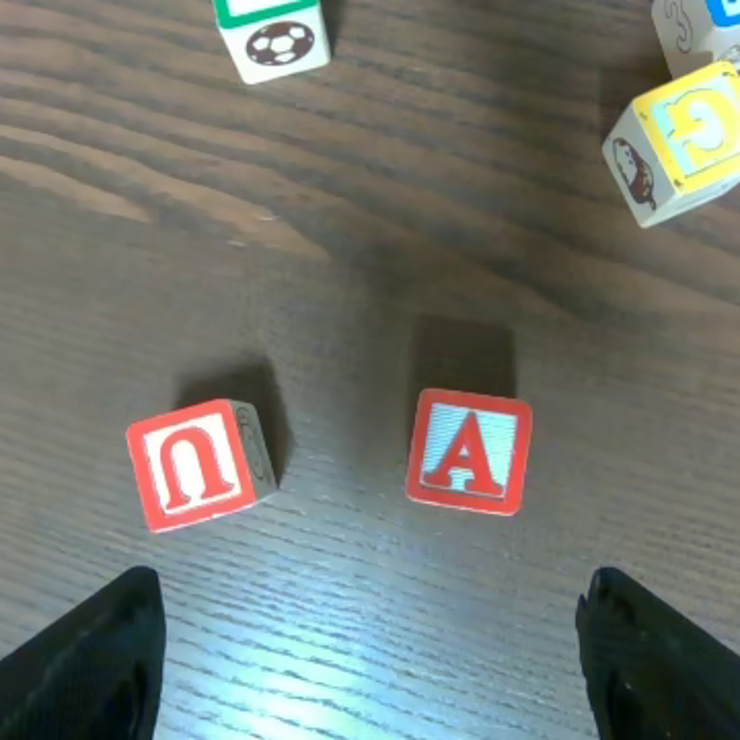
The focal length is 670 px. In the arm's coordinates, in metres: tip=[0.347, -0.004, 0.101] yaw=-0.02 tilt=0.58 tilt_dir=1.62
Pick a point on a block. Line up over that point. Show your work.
Block: at (687, 142)
Where the gripper would land: (378, 524)
Offset right in the picture ≈ 0.084 m
Offset up in the picture ≈ 0.106 m
Picture right, in the arm's axes = (cos(yaw), sin(yaw)) = (cos(-0.02), sin(-0.02)) = (1.000, -0.020)
Picture up, in the arm's axes = (-sin(yaw), cos(yaw)) = (0.020, 1.000)
Move = offset right * picture right + offset up * picture up = 0.084 * (1.000, -0.020) + 0.106 * (0.020, 1.000) = (0.086, 0.104) m
New position = tip + move = (0.347, -0.004) + (0.086, 0.104) = (0.433, 0.100) m
Length of the move = sqrt(0.086^2 + 0.104^2) = 0.135 m
Lined up before moving (within 0.02 m)? 0.135 >= 0.02, so no
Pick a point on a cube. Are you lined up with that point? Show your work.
Cube: at (204, 473)
Where the gripper would land: (378, 524)
Offset right in the picture ≈ -0.045 m
Offset up in the picture ≈ 0.016 m
Picture right, in the arm's axes = (cos(yaw), sin(yaw)) = (cos(-0.02), sin(-0.02)) = (1.000, -0.020)
Picture up, in the arm's axes = (-sin(yaw), cos(yaw)) = (0.020, 1.000)
Move = offset right * picture right + offset up * picture up = -0.045 * (1.000, -0.020) + 0.016 * (0.020, 1.000) = (-0.045, 0.017) m
New position = tip + move = (0.347, -0.004) + (-0.045, 0.017) = (0.302, 0.013) m
Length of the move = sqrt((-0.045)^2 + 0.017^2) = 0.048 m
Lined up (within 0.02 m)? 0.048 >= 0.02, so no
